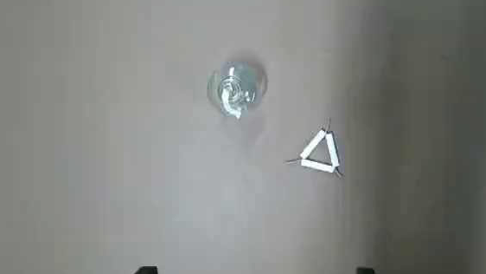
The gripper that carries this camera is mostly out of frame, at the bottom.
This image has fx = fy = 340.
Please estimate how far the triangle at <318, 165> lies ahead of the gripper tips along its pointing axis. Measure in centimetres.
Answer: around 41.6 centimetres
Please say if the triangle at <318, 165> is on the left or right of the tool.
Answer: right
